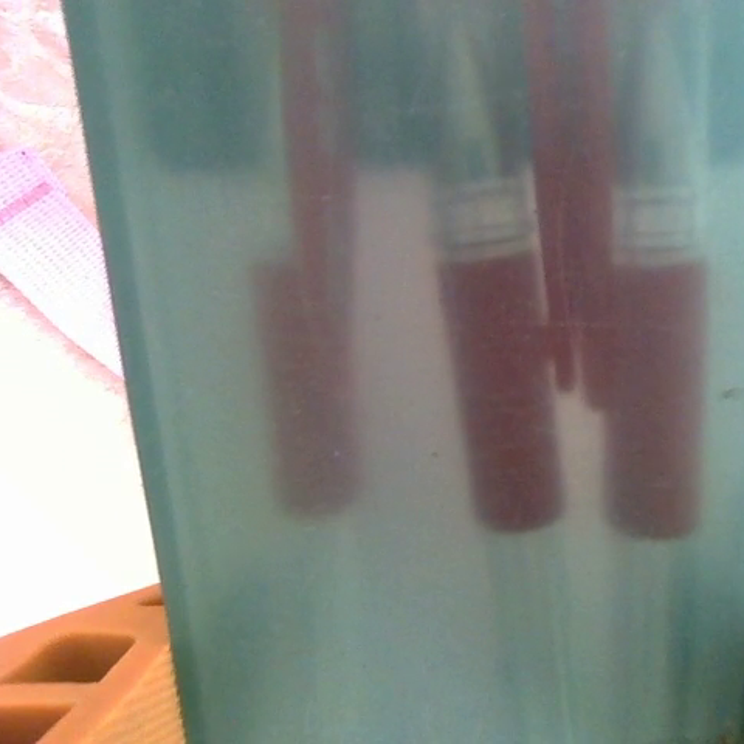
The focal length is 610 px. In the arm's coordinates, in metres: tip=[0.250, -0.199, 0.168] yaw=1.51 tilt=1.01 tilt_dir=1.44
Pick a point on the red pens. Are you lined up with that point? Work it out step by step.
Red pens: pixel (499, 403)
Spot straight below the gripper: (7, 350)
Error right in the picture ≈ -0.011 m (measured parallel to the ground, though from here the point appears right of the landing spot)
Error up in the picture ≈ 0.045 m (measured parallel to the ground, though from here the point appears below the landing spot)
Picture right, in the arm's axes = (cos(yaw), sin(yaw)) = (cos(1.51), sin(1.51)) = (0.061, 0.998)
Picture up, in the arm's axes = (-sin(yaw), cos(yaw)) = (-0.998, 0.061)
Move = error right × picture right + error up × picture up = -0.011 × (0.061, 0.998) + 0.045 × (-0.998, 0.061) = (-0.046, -0.008) m
New position = tip + move = (0.250, -0.199) + (-0.046, -0.008) = (0.204, -0.207) m
Distance to move = √((-0.046)² + (-0.008)²) = 0.047 m
Lined up (within 0.02 m)? 0.047 ≥ 0.02, so no
